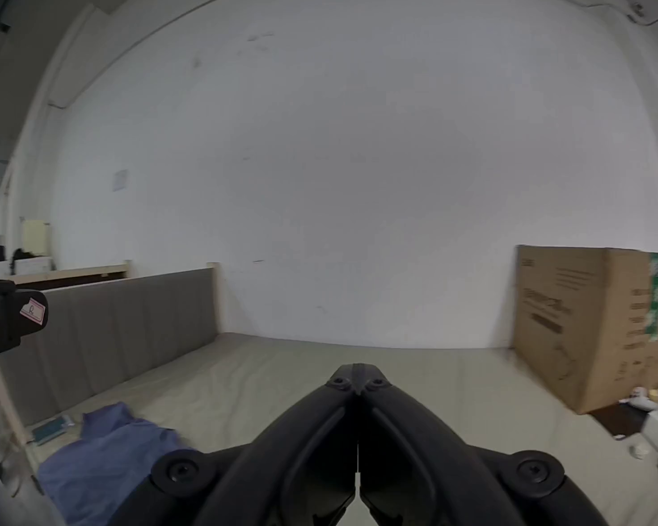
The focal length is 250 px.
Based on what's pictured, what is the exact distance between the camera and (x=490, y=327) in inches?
39.74

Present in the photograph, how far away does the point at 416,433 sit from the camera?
5.8cm

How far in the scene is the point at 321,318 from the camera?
3.936 ft

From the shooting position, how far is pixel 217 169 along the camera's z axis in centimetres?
129.2

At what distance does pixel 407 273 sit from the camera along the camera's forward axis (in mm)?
1093

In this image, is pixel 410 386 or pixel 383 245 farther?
pixel 383 245

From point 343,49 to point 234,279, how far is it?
1406 millimetres

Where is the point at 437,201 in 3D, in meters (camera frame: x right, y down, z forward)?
(0.481, -0.279, 1.041)

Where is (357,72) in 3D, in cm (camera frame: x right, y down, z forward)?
(12.3, -99.8, 108.0)

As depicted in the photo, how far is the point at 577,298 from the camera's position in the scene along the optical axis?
504 mm

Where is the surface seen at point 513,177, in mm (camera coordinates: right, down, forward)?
(860, -411, 939)

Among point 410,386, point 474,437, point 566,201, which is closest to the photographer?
point 474,437

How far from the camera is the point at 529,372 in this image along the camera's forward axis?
0.704 meters

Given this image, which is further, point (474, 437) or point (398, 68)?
point (398, 68)

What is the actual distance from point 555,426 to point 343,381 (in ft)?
2.504

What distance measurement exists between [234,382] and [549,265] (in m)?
1.197

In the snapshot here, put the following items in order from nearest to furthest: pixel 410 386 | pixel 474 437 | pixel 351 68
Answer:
pixel 474 437, pixel 410 386, pixel 351 68

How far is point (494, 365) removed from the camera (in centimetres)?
81.1

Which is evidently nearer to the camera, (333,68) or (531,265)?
(531,265)

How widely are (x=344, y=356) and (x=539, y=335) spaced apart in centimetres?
79.9

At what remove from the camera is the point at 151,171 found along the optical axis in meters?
1.427

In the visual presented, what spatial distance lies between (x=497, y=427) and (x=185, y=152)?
1.948 metres

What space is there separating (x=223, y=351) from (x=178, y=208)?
35.63 inches
